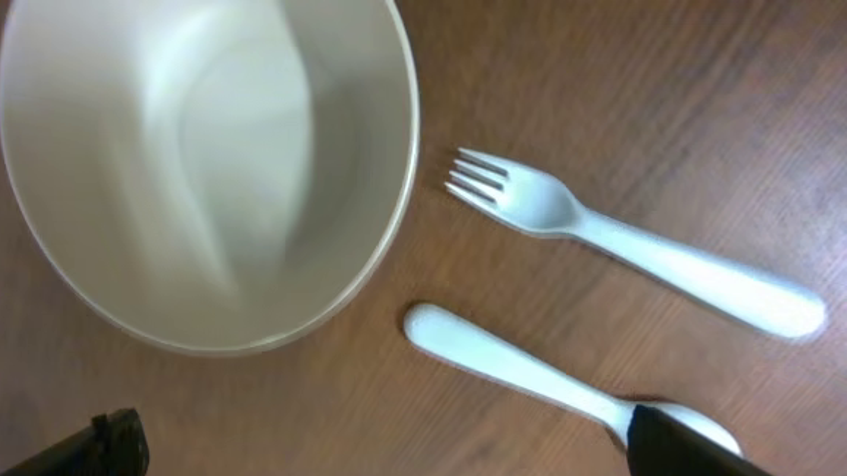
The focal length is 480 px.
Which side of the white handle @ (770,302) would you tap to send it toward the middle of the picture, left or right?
Right.

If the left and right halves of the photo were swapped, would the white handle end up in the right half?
No.

